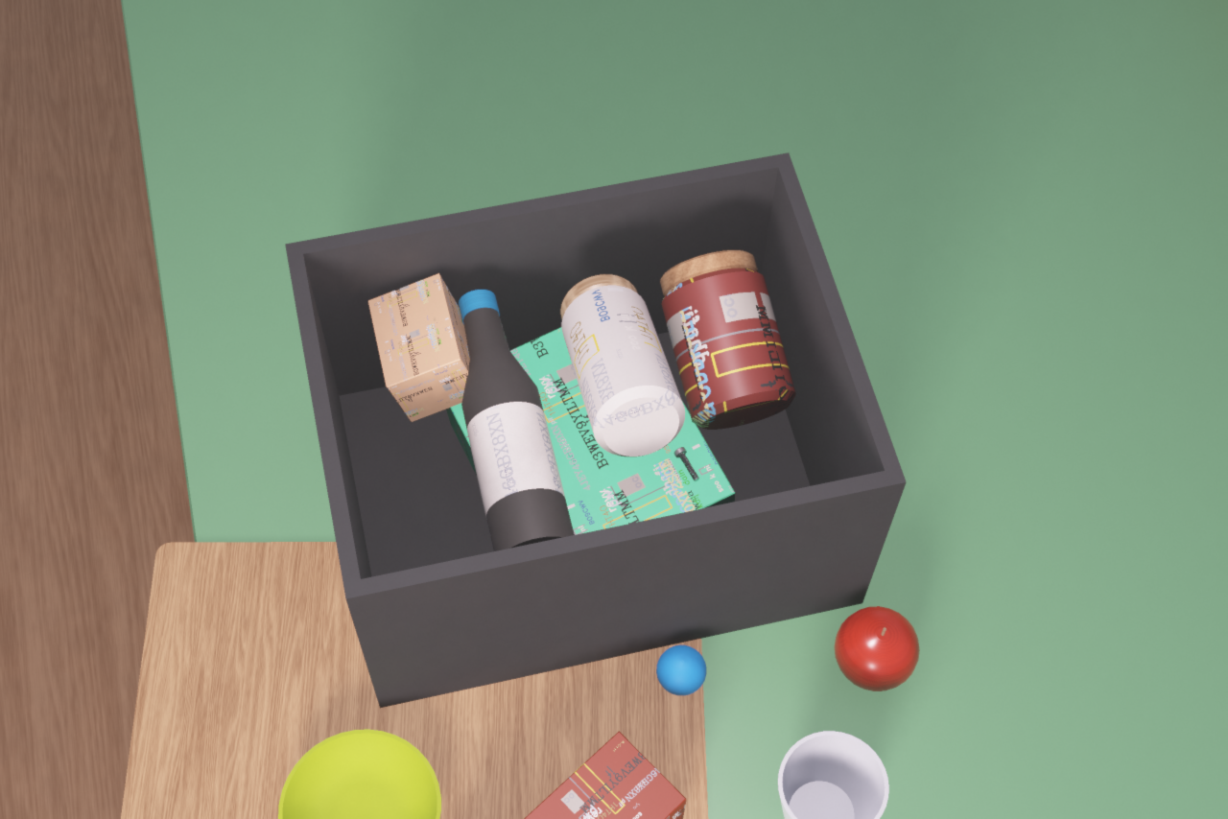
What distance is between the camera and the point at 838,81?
5.485ft

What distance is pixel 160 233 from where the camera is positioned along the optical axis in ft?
5.159

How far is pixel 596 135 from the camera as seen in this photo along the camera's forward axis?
1635 mm

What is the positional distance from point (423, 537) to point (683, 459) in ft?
0.817

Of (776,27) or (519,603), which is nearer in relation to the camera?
(519,603)

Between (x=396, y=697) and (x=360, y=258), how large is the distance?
0.345 metres

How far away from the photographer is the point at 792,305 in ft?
4.541

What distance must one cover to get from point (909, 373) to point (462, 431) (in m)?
0.422

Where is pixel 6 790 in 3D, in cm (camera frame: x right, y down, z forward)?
(-70.2, 44.1, 197.1)

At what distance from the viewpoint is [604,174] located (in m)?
1.613

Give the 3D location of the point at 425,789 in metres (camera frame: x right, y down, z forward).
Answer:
(-0.144, 0.291, 1.303)

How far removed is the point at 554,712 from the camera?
1351 mm

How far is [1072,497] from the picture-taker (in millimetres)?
1452

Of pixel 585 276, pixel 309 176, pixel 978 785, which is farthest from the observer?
pixel 309 176

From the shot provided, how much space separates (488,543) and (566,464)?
0.139 m

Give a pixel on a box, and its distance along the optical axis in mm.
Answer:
[421,346], 1310 mm

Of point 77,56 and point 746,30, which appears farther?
point 77,56

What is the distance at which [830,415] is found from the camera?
4.378 ft

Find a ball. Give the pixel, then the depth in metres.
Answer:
(681,670), 1.328 metres
